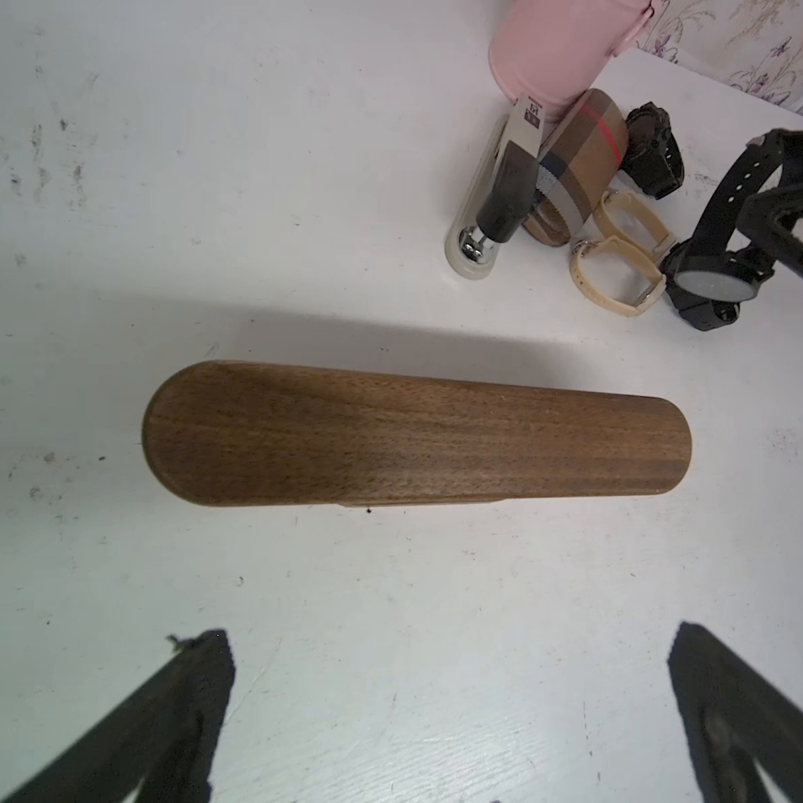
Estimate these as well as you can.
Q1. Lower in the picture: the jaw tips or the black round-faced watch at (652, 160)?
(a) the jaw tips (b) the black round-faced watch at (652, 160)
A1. (a) the jaw tips

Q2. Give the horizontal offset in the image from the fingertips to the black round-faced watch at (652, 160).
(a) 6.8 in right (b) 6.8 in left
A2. (a) 6.8 in right

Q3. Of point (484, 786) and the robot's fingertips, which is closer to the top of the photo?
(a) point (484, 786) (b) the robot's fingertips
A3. (b) the robot's fingertips

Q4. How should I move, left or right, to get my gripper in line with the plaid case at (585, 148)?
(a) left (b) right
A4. (b) right

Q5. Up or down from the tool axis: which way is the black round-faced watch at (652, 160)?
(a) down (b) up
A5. (b) up

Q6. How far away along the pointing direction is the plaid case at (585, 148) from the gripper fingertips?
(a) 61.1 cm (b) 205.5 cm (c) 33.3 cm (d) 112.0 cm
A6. (c) 33.3 cm

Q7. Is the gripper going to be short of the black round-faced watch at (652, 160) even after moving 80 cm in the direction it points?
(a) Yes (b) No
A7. (b) No

